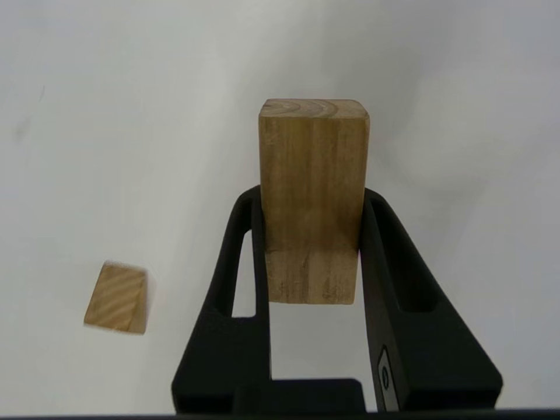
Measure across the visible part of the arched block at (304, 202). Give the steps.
Real size: about 2.9 cm
Edges: (262, 202), (363, 202)
Size in pixels = 363 - 262 = 101 px
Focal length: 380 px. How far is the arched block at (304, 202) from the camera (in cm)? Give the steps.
Distance = focal length * real size / size in pixels = 380 * 2.9 / 101 = 10.9 cm
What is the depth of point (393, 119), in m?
0.170
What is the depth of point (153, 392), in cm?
25.7
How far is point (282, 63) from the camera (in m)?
0.163
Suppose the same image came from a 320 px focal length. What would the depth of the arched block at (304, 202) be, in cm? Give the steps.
Distance = focal length * real size / size in pixels = 320 * 2.9 / 101 = 9.2 cm
